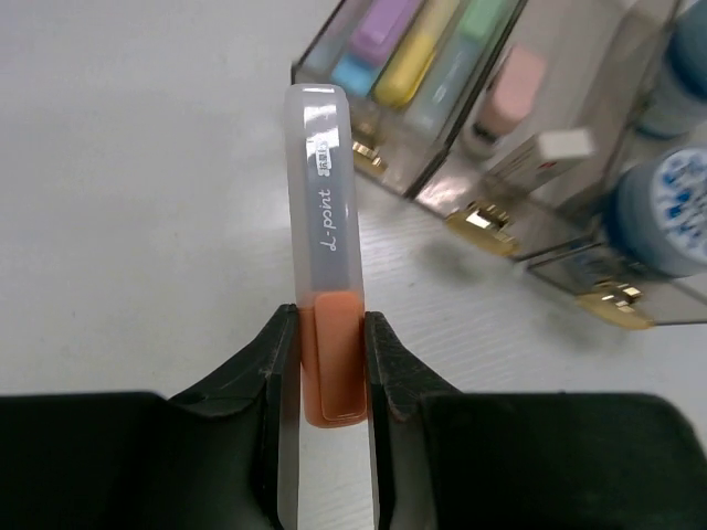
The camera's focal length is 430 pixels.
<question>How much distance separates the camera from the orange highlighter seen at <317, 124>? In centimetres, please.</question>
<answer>15.3 cm</answer>
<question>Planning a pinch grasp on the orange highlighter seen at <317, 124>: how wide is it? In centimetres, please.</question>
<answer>2.4 cm</answer>
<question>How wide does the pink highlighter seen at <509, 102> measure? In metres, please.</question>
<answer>0.024 m</answer>
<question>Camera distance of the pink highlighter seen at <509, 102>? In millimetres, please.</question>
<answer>231 mm</answer>
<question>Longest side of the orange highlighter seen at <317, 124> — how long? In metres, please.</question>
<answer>0.120 m</answer>
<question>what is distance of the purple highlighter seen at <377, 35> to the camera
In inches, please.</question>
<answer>9.2 in</answer>
